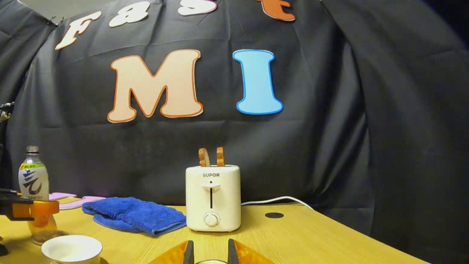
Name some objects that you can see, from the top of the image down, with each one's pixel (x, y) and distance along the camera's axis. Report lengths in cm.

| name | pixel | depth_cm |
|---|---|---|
| orange letter | [175, 75] | 67.3 |
| blue letter | [259, 98] | 66.2 |
| white toaster | [213, 196] | 42.5 |
| blue towel | [129, 214] | 46.3 |

